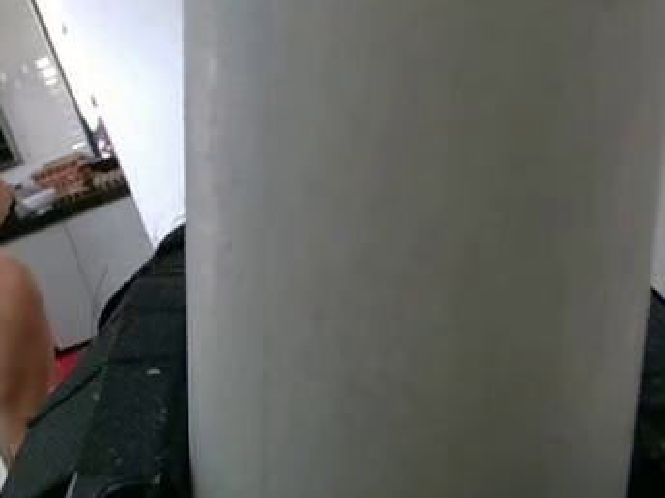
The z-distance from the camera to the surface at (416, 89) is 5.4 cm.
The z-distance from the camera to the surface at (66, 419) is 6.6 cm.
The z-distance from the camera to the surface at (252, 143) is 5.6 cm.
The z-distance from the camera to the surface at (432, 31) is 5.3 cm.
